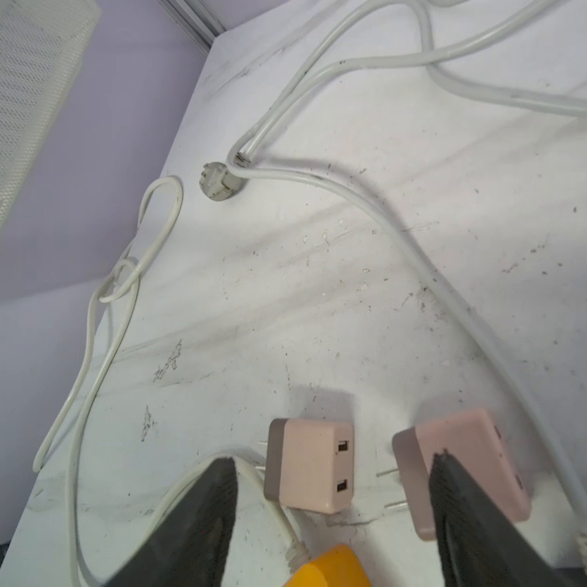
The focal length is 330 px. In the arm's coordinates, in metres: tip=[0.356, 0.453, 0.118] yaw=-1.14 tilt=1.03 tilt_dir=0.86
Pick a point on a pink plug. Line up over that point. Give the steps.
Pink plug: pixel (475, 439)
Where the gripper would land: (415, 461)
Offset right in the picture ≈ 0.027 m
Offset up in the picture ≈ 0.008 m
Picture right, in the arm's axes = (cos(yaw), sin(yaw)) = (cos(-1.14), sin(-1.14)) = (0.418, -0.909)
Picture up, in the arm's axes = (-sin(yaw), cos(yaw)) = (0.909, 0.418)
Move = offset right * picture right + offset up * picture up = 0.027 * (0.418, -0.909) + 0.008 * (0.909, 0.418) = (0.019, -0.021) m
New position = tip + move = (0.356, 0.453) + (0.019, -0.021) = (0.375, 0.432) m
Distance to move = sqrt(0.019^2 + (-0.021)^2) = 0.028 m
Already lined up (within 0.02 m)? 0.028 >= 0.02, so no
